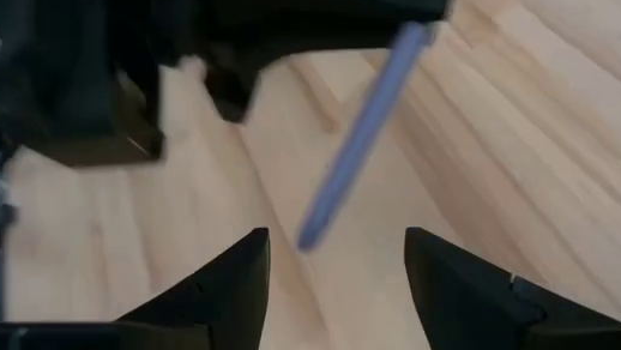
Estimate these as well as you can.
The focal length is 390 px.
- For this image, determine the depth of the surface at (186, 104). [centimetres]
- 42.9 cm
- How much distance separates the camera from the surface at (614, 127), in centimetres?
- 25.1 cm
- Tell me the distance from the viewpoint to the surface at (179, 106). [centimetres]
- 43.3 cm
- What's the length of the vector from the surface at (584, 56) to the surface at (614, 127), in centimetres?
- 5.8 cm
- Could you check if the surface at (584, 56) is closer to the camera than 37 cm? Write 1 for yes and 0 for no.
- 1
- Checking: how far is the surface at (596, 177) from my camera right now, in centimetres?
- 24.5 cm
- Between the surface at (94, 194) and the surface at (405, 174), which is at greater depth?
- The surface at (94, 194)
- distance the surface at (179, 106) and the surface at (596, 177)
[centimetres]
- 38.6 cm
